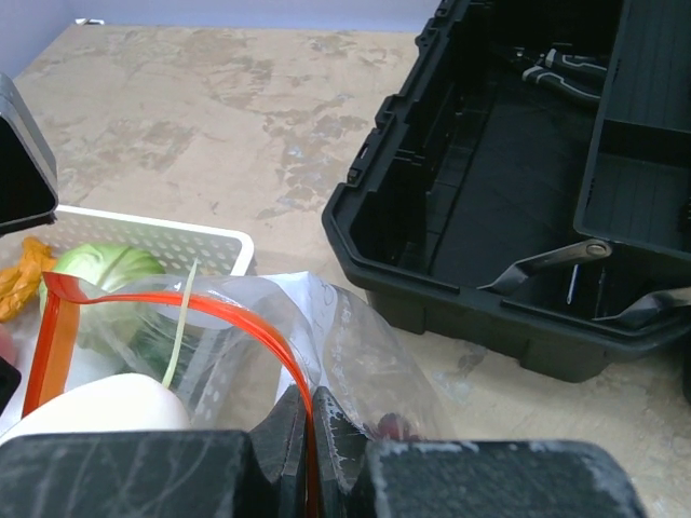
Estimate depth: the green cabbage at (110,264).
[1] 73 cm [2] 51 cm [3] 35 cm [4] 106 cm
3
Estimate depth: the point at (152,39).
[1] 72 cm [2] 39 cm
1
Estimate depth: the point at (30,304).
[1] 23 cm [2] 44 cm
2
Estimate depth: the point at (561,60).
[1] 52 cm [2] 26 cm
1
